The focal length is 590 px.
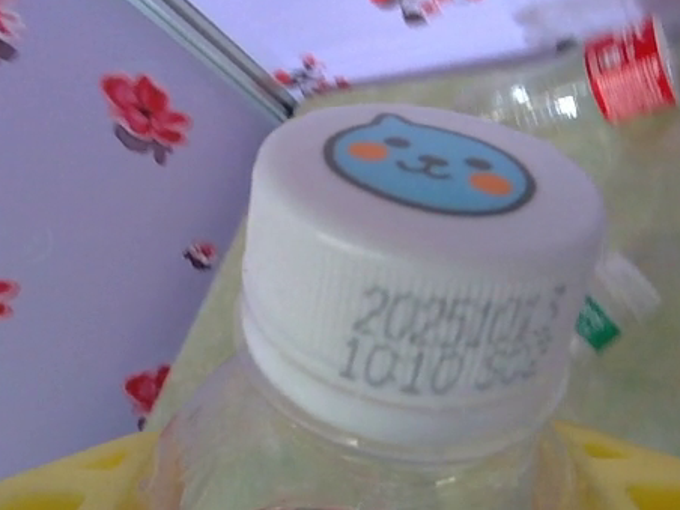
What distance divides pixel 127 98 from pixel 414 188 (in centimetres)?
66.3

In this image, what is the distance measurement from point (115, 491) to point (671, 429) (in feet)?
1.097

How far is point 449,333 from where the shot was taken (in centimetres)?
7.5

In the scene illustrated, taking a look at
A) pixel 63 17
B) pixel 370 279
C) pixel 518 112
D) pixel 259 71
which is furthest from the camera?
pixel 259 71

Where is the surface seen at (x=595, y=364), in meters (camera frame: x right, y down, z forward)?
(0.159, 0.068, 0.366)

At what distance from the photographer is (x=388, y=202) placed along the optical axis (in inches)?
3.06

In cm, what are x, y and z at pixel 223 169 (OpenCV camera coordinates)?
(-15.3, -11.3, 76.4)

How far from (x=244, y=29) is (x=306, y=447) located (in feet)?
2.206

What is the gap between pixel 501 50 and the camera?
542 mm

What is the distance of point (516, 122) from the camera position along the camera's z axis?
48.6 centimetres

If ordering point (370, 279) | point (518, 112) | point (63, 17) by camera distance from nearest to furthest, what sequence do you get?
1. point (370, 279)
2. point (518, 112)
3. point (63, 17)

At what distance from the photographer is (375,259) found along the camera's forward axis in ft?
0.234

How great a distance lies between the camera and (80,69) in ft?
2.067

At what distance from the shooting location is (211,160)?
0.751m

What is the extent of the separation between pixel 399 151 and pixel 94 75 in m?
0.647

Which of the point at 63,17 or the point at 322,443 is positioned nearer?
the point at 322,443

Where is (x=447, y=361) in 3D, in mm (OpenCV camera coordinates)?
(14, 14, 78)

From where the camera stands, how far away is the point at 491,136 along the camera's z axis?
0.317 feet

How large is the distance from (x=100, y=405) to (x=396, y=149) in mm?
683

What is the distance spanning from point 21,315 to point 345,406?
24.80 inches

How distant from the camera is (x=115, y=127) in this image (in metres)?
0.662

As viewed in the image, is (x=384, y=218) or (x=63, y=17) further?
(x=63, y=17)

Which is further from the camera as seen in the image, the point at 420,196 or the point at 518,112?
the point at 518,112
